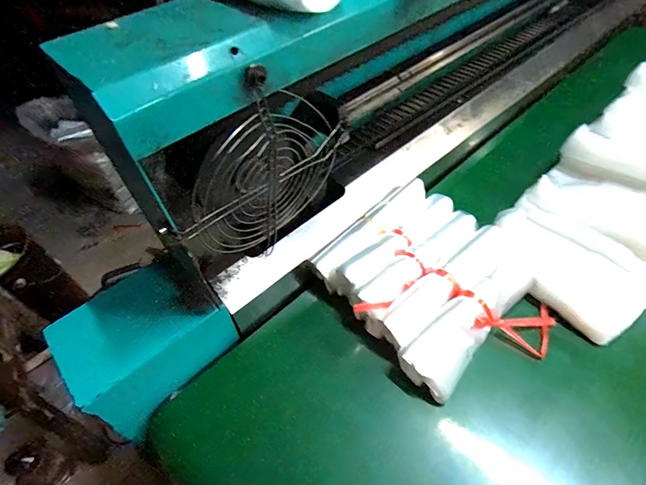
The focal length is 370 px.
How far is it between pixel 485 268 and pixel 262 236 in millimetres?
273

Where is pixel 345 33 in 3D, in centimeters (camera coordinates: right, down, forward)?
(2.0, -18.3, 32.5)

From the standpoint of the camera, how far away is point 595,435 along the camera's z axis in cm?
37.9

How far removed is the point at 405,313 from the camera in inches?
17.09

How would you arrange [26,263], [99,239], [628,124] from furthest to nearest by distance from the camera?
[99,239], [26,263], [628,124]

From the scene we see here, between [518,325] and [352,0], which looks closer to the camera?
[352,0]

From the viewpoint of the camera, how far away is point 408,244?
491 millimetres

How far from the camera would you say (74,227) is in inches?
51.05

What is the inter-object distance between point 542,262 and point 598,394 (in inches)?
6.15

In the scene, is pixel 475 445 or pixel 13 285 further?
pixel 13 285

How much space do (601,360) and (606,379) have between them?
22 mm

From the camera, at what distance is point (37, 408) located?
835mm

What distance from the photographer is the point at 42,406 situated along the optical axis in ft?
2.75

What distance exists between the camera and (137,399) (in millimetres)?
412

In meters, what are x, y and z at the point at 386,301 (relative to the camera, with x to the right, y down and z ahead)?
(0.076, 0.071, 0.441)

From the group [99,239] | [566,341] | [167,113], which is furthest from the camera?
[99,239]

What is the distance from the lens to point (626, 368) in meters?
0.41

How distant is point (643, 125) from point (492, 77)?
0.24m

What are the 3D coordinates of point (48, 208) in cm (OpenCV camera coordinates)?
(-84.6, -10.5, 114.2)

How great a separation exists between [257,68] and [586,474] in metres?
0.47

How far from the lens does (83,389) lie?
367 mm

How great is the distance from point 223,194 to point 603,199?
1.713ft

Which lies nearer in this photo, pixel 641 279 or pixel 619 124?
pixel 641 279
